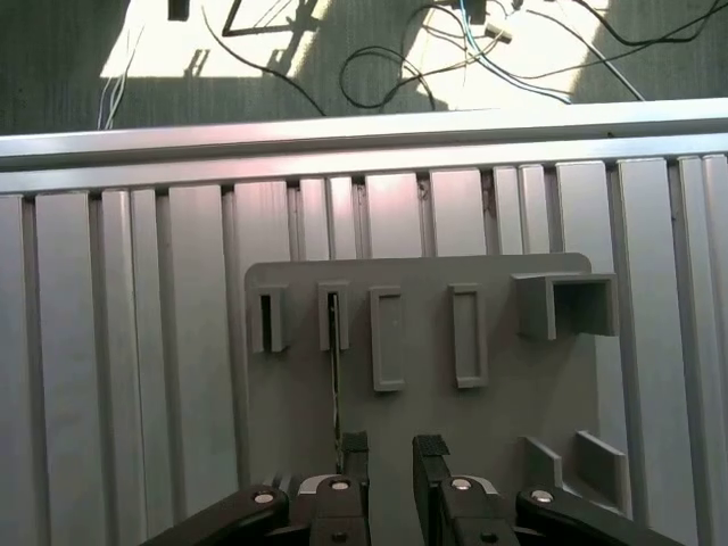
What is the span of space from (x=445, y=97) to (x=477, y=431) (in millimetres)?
1040

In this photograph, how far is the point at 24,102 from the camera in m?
1.104

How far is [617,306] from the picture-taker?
0.231 m

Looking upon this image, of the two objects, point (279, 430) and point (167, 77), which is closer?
point (279, 430)

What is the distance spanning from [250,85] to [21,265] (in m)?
0.976

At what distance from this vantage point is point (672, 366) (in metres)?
0.277

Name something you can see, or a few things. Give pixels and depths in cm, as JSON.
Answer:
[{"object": "holder", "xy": [501, 438], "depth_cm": 26.5}]

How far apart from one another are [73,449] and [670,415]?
1.189 feet

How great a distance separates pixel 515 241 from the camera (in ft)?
0.908

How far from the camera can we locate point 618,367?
27.5 centimetres

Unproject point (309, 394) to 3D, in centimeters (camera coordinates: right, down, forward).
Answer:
(-3.0, 6.7, 26.3)

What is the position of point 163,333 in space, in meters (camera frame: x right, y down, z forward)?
(-0.120, 0.033, 0.270)

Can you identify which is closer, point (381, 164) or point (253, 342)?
point (253, 342)

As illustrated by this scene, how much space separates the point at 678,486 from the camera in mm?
274

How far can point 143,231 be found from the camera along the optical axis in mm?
272

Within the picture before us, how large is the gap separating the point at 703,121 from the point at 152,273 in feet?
1.170

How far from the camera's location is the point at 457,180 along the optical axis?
0.278 m

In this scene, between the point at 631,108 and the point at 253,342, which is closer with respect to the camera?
the point at 253,342
